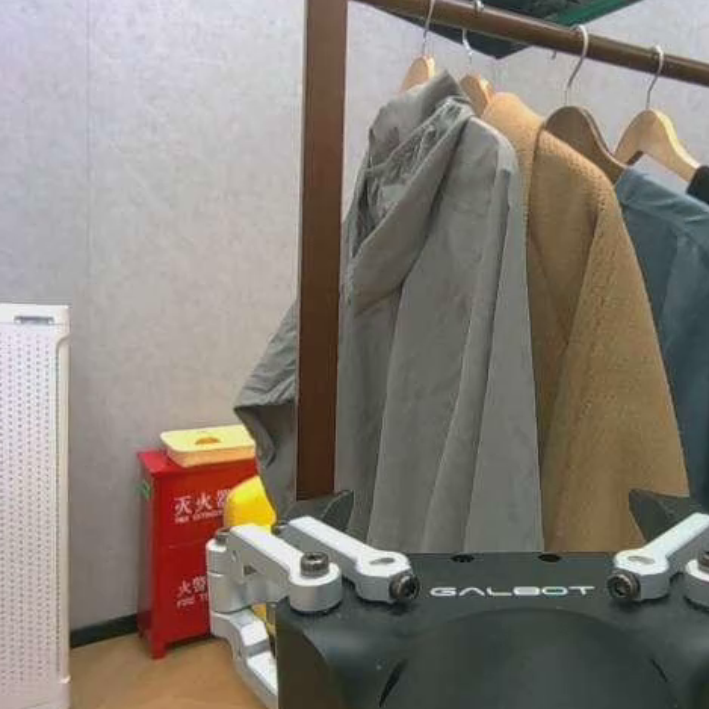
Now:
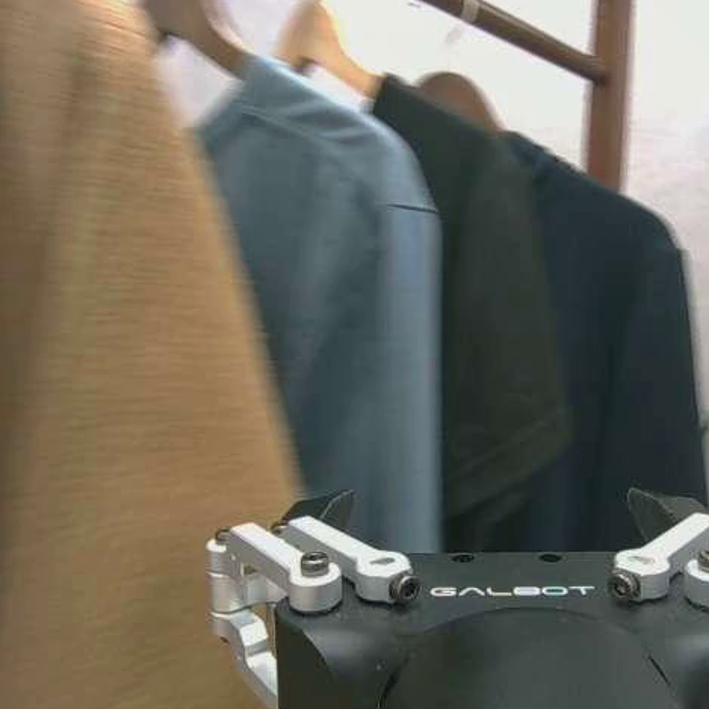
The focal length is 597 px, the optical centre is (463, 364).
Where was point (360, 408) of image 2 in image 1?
[702, 392]
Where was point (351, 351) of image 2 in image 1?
[695, 355]
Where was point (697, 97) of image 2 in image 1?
out of view
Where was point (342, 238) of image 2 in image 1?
[691, 281]
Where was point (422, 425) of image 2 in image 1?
out of view
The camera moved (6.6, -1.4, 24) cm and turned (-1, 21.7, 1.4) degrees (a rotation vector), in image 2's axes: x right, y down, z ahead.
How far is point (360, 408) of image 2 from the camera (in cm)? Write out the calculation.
Match in image 1: (702, 392)
Lens distortion: small
Without the rotation = (702, 392) rotated by (1, -21.7, -1.4) degrees = (465, 377)
Parallax in x = 465 - 360 = 105 px
Pixels from centre = 465 - 463 = 2 px
Depth = (focal length · move right - pixels from centre · move ahead) / parallax = (597 · 6.6 - 2 · 24) / 105 = (3940.2 - 48) / 105 = 3892.2 / 105 = 37.1 cm
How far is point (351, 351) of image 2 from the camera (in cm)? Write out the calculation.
Match in image 1: (695, 355)
Lens distortion: small
Without the rotation = (695, 355) rotated by (1, -21.7, -1.4) degrees = (458, 343)
Parallax in x = 458 - 351 = 107 px
Pixels from centre = 458 - 463 = -5 px
Depth = (focal length · move right - pixels from centre · move ahead) / parallax = (597 · 6.6 - (-5) · 24) / 107 = (3940.2 - (-120)) / 107 = 4060.2 / 107 = 37.9 cm
